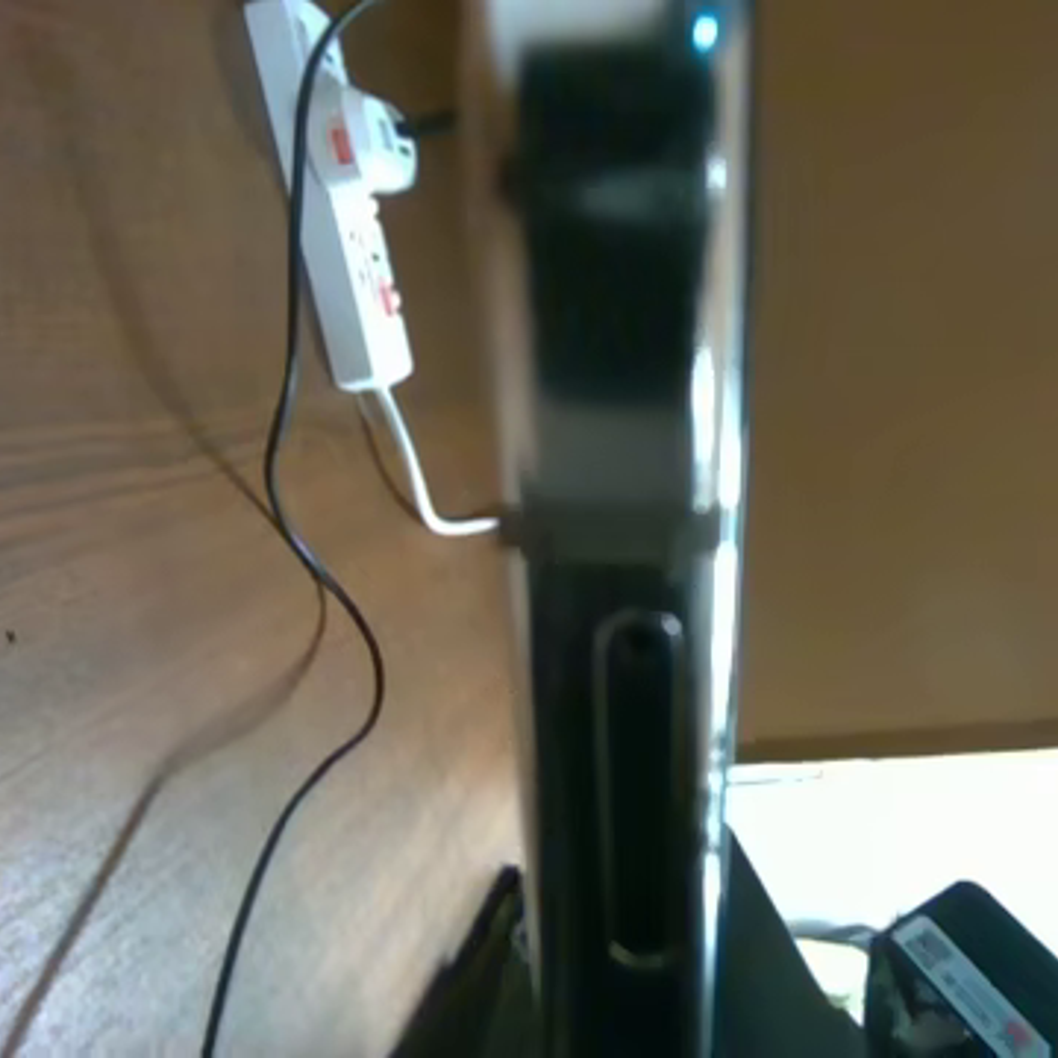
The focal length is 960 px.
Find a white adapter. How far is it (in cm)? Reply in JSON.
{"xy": [362, 160], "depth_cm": 49.4}
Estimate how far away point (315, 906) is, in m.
0.438
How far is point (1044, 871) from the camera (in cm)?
247.1
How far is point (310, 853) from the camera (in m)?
0.439
